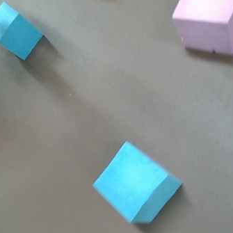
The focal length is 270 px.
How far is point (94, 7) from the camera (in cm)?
44.9
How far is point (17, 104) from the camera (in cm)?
47.7
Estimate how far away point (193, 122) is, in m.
0.323
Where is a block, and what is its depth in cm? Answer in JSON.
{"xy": [135, 180], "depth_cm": 27.1}
